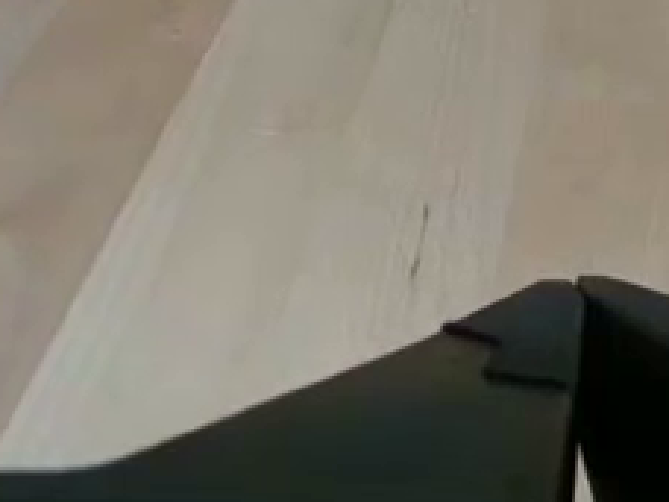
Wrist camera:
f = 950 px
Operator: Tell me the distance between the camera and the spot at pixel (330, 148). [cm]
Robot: 25.3 cm
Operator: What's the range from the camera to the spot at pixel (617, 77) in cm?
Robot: 26.4 cm
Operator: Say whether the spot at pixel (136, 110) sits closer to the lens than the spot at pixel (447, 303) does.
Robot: no
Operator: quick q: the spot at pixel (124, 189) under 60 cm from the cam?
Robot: yes
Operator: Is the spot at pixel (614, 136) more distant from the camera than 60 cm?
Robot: no
